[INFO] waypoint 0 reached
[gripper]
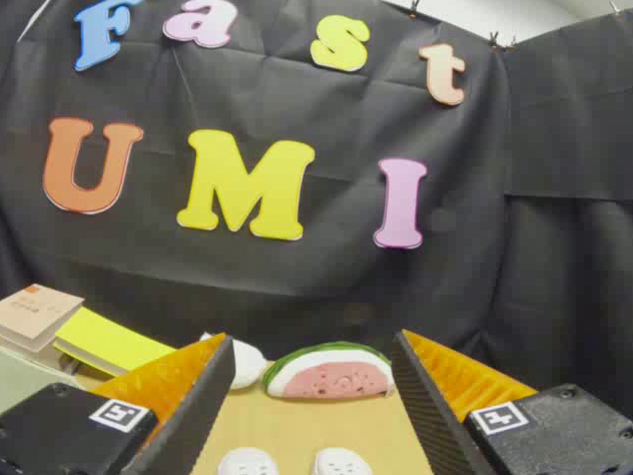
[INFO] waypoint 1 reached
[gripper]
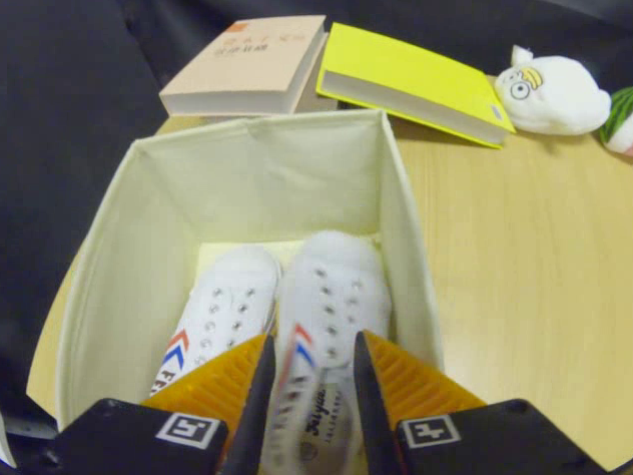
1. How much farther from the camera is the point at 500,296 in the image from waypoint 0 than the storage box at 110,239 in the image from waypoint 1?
81.2 cm.
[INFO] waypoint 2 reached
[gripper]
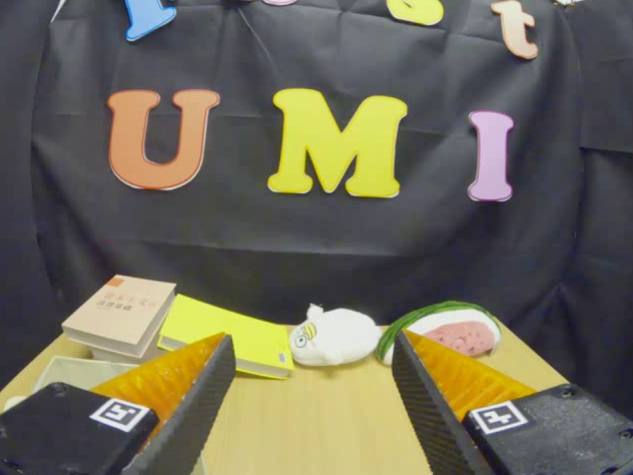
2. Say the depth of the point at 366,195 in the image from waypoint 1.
~27.4 cm.
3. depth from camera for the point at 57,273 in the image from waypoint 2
~81.5 cm.
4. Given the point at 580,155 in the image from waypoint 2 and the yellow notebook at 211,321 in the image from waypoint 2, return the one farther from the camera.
The point at 580,155 in the image from waypoint 2.
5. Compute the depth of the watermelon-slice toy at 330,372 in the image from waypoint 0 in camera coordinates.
~61.1 cm.
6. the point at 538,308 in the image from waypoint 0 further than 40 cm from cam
Yes.
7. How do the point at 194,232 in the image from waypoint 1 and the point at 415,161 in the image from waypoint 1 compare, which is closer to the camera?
The point at 194,232 in the image from waypoint 1.
